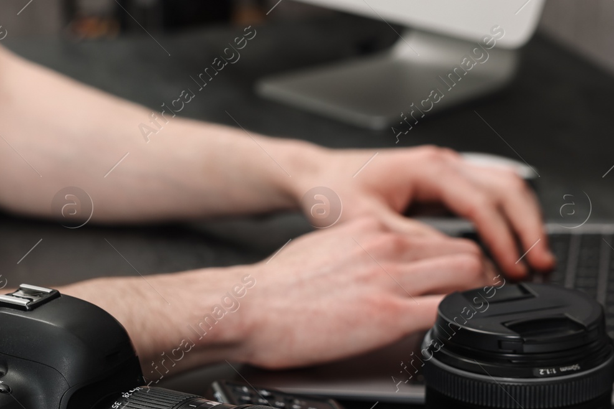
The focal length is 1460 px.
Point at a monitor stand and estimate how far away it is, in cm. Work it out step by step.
Position in the image: (395, 81)
Endpoints: (259, 94), (517, 65)
Size in the image = √((517 - 259)² + (94 - 65)²) = 260 px
True size ≈ 19.8 cm
Distance = focal length · true size / size in the image = 1460 · 19.8 / 260 = 111.2 cm
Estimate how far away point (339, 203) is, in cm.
84.9
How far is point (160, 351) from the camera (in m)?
0.69
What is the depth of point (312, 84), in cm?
112.2
